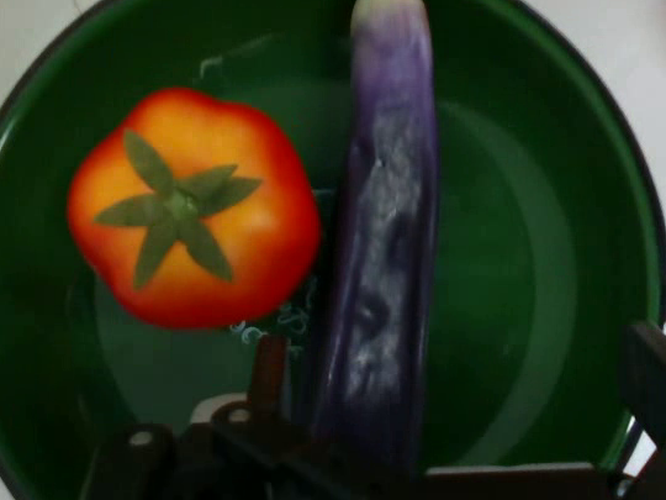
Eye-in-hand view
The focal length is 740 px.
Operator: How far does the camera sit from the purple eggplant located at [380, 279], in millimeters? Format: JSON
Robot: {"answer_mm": 213}
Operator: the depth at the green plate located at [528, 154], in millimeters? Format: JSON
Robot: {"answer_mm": 253}
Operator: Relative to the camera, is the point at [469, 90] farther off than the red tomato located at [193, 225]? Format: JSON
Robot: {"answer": true}
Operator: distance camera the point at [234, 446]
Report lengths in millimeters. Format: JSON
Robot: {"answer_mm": 125}
